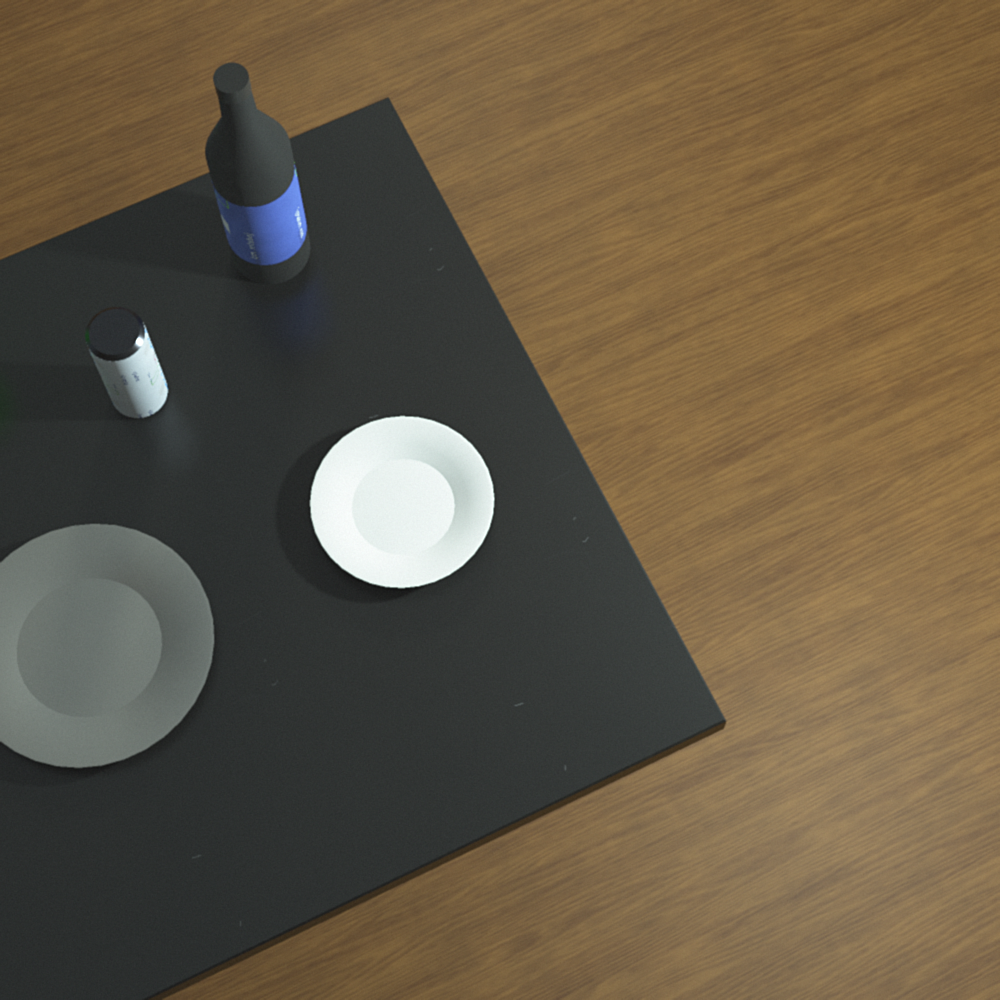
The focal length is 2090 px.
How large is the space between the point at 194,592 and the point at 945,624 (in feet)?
3.58

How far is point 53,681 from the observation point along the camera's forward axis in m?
1.86

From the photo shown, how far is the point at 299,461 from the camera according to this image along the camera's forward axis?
1.94m

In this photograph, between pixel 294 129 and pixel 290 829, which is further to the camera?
pixel 294 129

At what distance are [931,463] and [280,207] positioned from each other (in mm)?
1104

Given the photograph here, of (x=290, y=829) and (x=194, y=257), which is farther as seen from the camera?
(x=194, y=257)

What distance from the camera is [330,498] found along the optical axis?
6.286 ft

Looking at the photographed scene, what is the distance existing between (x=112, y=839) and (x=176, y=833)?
2.19 inches

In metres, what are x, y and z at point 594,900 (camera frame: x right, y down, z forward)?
(0.112, 0.474, 2.472)

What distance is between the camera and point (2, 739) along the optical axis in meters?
1.83

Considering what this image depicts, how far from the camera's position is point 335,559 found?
1.89 meters

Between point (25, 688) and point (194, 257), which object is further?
point (194, 257)

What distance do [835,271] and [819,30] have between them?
0.38m

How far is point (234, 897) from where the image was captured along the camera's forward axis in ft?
5.89

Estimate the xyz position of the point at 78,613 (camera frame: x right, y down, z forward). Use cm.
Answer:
(-38.0, 10.2, 188.7)

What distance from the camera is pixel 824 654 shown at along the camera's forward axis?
2580 mm

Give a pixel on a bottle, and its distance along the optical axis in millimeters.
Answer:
[255, 184], 1837 millimeters

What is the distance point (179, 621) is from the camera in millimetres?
1877
